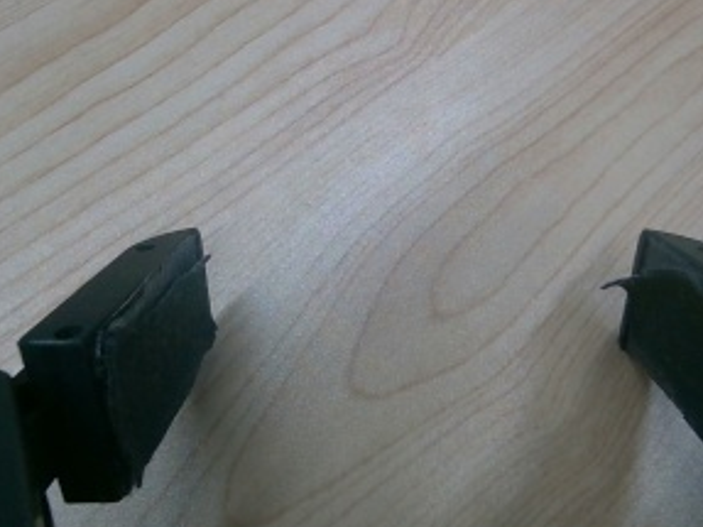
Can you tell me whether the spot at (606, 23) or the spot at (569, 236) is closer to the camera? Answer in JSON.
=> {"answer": "spot at (569, 236)"}
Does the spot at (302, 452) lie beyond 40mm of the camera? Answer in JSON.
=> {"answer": true}
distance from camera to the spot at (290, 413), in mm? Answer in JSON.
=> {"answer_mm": 99}
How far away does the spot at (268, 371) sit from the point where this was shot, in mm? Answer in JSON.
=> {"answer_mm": 103}
